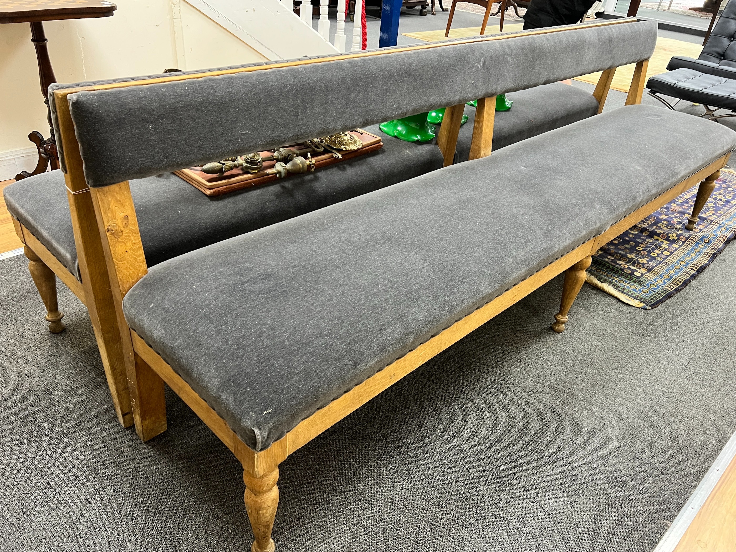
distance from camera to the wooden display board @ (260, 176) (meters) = 2.53
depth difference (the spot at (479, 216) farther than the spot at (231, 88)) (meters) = 0.36
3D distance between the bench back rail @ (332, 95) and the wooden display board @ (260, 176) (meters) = 0.42
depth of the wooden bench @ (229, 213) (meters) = 2.36
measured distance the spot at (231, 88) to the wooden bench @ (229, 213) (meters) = 0.47
